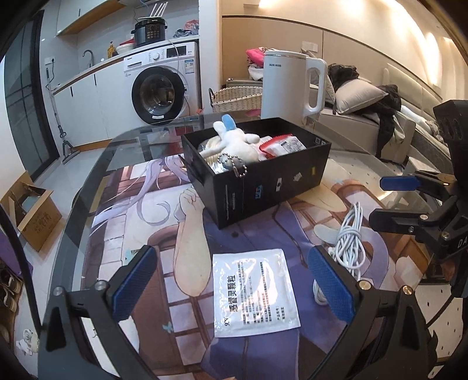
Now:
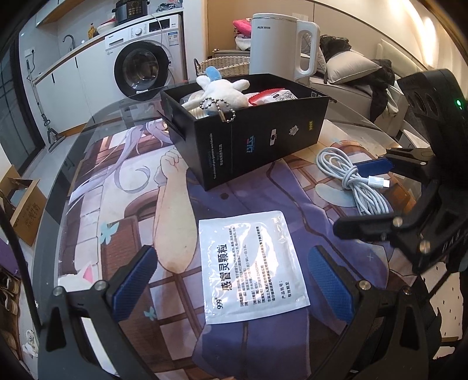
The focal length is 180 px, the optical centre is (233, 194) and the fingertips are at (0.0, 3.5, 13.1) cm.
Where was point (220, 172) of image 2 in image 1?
[232, 215]
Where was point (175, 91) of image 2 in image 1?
[194, 136]
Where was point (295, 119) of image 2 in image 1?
[299, 167]
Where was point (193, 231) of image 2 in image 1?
[208, 263]
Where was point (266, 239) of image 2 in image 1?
[268, 272]
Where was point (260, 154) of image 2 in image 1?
[267, 198]
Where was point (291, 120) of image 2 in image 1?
[295, 168]
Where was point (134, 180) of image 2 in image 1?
[155, 214]
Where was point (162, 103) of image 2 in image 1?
[183, 148]
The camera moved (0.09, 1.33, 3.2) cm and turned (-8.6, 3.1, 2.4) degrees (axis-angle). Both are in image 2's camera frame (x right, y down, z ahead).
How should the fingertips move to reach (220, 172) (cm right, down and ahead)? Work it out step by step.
In image 1: (232, 215)
Lens distortion: small
With the camera's turn undone = (232, 215) rotated by (8.6, -3.1, -2.4) degrees = (223, 188)
Shift in y = 188 - 172 = 16 px
Pixels from centre = 188 - 194 = -6 px
Depth = (focal length × move down - pixels from centre × move ahead) / shift = (180 × 1.33 - (-6) × 3.2) / 16 = (239.4 - (-19.2)) / 16 = 258.6 / 16 = 16.2 cm
Right of the camera = (x - centre x) × depth / focal length = (220 - 233) × 16.2 / 180 = -1.2 cm
Down from the camera = (y - centre y) × depth / focal length = (172 - 194) × 16.2 / 180 = -2.0 cm
Offset = (right, down, depth) - fingertips = (-1.2, -2.0, 16.2) - (0.0, 3.5, 13.1) = (-1.2, -5.5, 3.1) cm
Would closing now pinch that exact spot? no
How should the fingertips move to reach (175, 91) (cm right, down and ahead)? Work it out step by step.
In image 1: (194, 136)
Lens distortion: too large to triangulate
Depth by eye ≈ 18.9 cm
Right of the camera ≈ -7.1 cm
Down from the camera ≈ -12.7 cm
Offset = (right, down, depth) - fingertips = (-7.1, -12.7, 18.9) - (0.0, 3.5, 13.1) = (-7.1, -16.2, 5.8) cm
Would closing now pinch that exact spot? no
